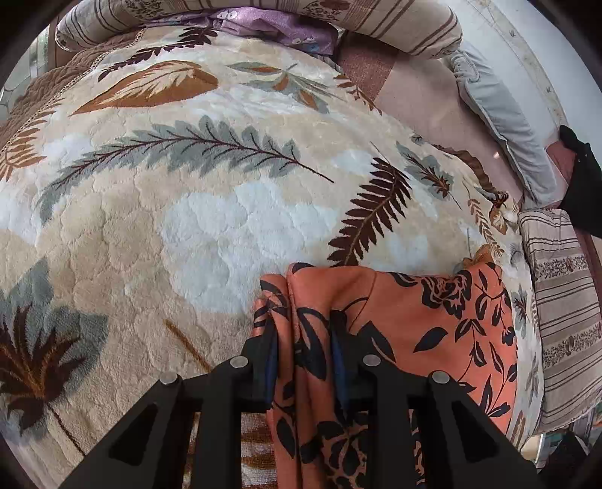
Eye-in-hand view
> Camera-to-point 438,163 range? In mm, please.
364 mm
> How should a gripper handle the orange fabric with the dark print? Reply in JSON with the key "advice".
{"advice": "Pinch it gently but firmly, and move it slowly so it doesn't snag or slip."}
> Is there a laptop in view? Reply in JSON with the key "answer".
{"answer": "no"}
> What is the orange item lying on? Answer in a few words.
A quilted, leaf-patterned bedcover
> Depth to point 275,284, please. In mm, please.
109 mm
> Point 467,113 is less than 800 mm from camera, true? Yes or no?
yes
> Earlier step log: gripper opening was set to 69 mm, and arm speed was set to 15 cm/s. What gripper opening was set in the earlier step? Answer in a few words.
69 mm
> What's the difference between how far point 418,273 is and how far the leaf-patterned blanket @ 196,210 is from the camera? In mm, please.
70 mm
